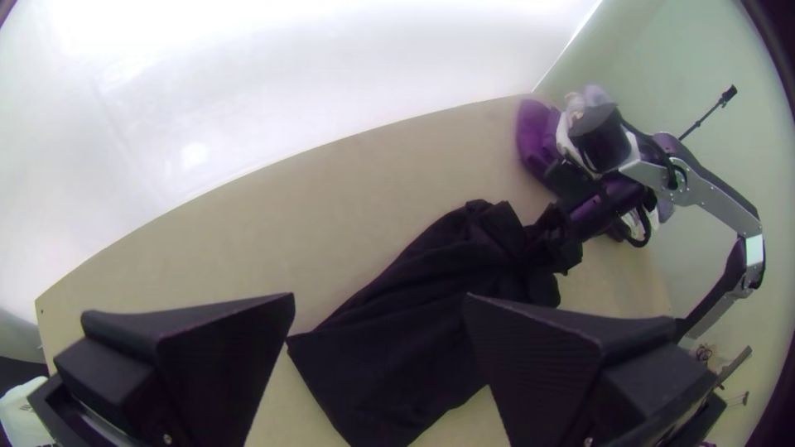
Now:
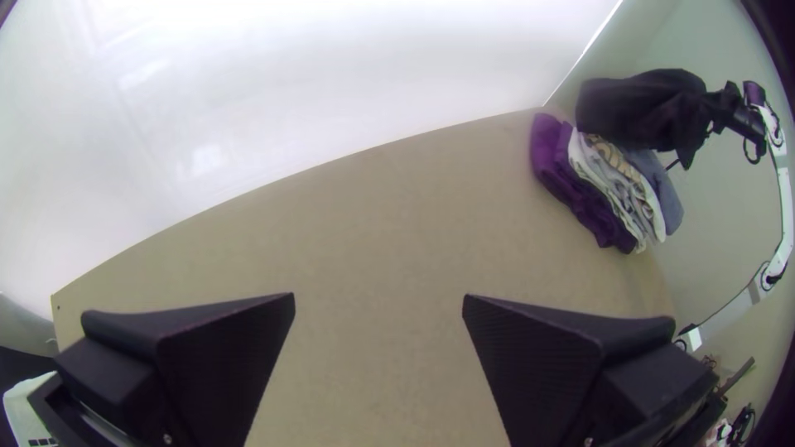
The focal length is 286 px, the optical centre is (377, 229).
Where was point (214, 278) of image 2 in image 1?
[192, 275]
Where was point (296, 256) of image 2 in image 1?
[274, 250]
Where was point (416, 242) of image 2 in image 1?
[399, 233]
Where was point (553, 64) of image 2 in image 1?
[540, 51]
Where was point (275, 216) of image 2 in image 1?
[252, 209]
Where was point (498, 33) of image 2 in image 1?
[482, 19]
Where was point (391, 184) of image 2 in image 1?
[372, 172]
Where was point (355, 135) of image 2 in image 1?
[336, 124]
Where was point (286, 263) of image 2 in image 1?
[264, 258]
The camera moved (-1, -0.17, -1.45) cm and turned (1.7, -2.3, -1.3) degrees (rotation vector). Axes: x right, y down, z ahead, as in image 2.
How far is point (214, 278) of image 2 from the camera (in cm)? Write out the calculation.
In image 1: (192, 275)
Lens distortion: too large to triangulate
Depth by eye ≈ 30.0 cm
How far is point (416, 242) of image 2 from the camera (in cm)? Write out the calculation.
In image 1: (399, 233)
Lens distortion: small
Corrected for the turn = (399, 233) rotated by (-1.7, 2.3, 1.3) degrees = (410, 242)
Shift in x = 410 - 416 = -6 px, too small to triangulate
Depth by eye ≈ 37.3 cm
